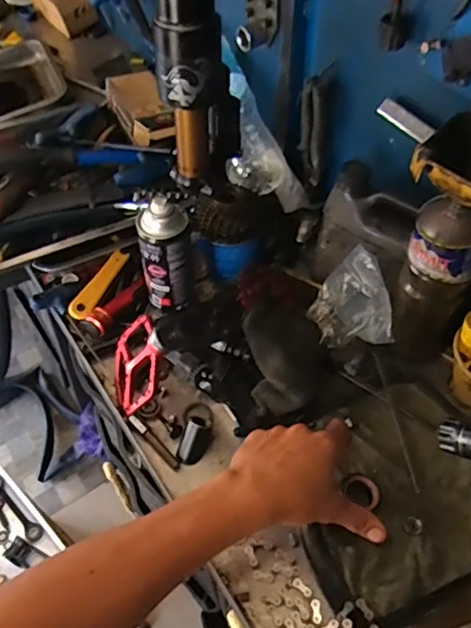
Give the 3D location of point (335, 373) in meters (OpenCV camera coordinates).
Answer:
(0.129, 0.077, 0.725)

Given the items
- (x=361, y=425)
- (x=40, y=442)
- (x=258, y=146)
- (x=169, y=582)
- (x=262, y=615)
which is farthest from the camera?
(x=40, y=442)

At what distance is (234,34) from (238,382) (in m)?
0.504

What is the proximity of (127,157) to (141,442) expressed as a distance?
425 millimetres

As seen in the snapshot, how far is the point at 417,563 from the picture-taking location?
58.4 centimetres

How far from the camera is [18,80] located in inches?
47.58

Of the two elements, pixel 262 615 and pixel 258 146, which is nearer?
pixel 262 615

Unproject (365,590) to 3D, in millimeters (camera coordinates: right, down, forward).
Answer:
(130, 277, 568)

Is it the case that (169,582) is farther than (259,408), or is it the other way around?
(259,408)

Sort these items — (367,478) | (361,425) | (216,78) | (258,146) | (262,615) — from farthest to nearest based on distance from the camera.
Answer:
(258,146) → (361,425) → (367,478) → (262,615) → (216,78)

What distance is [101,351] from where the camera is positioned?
29.54 inches

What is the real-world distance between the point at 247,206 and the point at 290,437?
35.5 centimetres

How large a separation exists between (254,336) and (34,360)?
4.164ft

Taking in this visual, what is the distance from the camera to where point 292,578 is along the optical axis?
57.6 centimetres

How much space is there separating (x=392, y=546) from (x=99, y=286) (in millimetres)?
492

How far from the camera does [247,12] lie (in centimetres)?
78.7

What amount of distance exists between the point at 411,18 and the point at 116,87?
480 mm

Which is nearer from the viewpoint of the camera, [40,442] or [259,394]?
[259,394]

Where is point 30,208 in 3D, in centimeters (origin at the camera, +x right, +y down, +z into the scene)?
(-28.1, -14.5, 76.7)

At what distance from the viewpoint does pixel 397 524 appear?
612mm

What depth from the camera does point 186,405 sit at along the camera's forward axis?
709 mm

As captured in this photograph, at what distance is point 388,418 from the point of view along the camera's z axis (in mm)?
690

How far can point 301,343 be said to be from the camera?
71.6 cm
